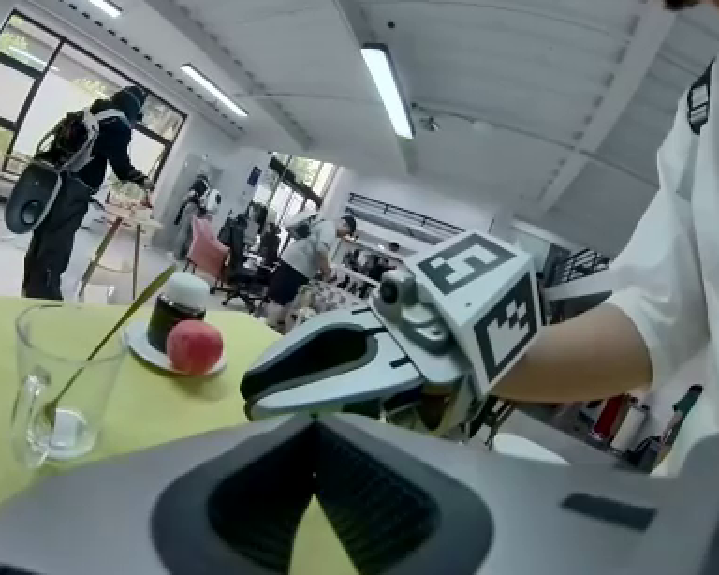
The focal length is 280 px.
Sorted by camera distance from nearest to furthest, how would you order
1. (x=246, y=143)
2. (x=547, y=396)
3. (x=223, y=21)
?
(x=547, y=396)
(x=223, y=21)
(x=246, y=143)

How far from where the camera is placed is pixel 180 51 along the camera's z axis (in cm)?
252.7

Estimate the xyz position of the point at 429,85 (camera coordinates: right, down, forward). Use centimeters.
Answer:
(67.8, -177.1, 220.1)

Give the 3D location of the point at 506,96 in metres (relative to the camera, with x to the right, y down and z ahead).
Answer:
(1.244, -1.515, 1.967)

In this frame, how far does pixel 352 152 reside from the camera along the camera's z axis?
4.083 metres

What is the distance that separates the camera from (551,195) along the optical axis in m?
2.820

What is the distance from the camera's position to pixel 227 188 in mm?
4590

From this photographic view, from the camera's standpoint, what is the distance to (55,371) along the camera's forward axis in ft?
0.351

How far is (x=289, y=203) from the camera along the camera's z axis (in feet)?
14.321

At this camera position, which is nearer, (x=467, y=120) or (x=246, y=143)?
(x=467, y=120)

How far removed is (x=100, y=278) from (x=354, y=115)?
3325 mm

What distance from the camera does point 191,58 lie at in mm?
2686

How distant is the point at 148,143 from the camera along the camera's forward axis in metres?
3.658

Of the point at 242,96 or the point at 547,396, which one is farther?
the point at 242,96

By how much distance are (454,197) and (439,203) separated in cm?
22.5

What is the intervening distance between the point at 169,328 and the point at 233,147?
17.688ft

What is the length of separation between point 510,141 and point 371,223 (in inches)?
85.35
